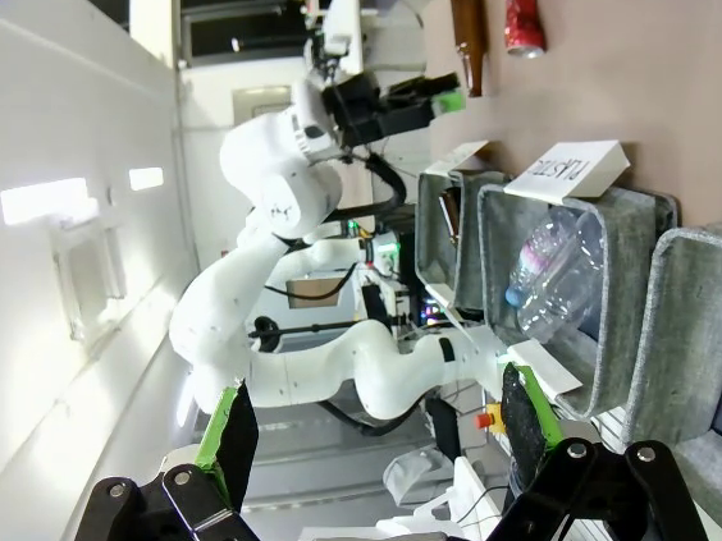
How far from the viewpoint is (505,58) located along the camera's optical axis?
670mm

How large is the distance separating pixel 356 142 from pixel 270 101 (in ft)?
17.05

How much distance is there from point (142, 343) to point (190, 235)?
2.11m

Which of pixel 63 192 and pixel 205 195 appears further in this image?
pixel 205 195

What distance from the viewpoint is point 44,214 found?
214.7 centimetres

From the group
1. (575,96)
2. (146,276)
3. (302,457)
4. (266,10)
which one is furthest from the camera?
(266,10)

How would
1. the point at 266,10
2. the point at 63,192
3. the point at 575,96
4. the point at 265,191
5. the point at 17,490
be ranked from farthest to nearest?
1. the point at 266,10
2. the point at 63,192
3. the point at 17,490
4. the point at 265,191
5. the point at 575,96

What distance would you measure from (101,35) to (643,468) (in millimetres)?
3950

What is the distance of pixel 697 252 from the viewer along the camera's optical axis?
12.04 inches

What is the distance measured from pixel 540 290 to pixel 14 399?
2197 mm

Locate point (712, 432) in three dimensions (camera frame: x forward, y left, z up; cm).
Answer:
(32.6, -32.7, -15.0)

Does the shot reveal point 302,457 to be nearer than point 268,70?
Yes

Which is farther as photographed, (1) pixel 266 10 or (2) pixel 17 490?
(1) pixel 266 10

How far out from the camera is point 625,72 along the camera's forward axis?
413mm

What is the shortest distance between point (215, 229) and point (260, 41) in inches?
91.10

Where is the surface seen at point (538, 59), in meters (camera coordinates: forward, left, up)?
(0.578, -0.250, 0.298)

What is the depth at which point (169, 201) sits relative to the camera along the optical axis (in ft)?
14.71

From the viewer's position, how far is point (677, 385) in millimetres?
345

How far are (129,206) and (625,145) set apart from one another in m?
3.70

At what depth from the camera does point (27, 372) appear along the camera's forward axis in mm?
1806

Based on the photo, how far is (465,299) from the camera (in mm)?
730

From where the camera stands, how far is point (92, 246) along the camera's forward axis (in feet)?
8.91

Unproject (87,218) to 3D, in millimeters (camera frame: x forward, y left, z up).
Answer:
(2664, 1778, 347)
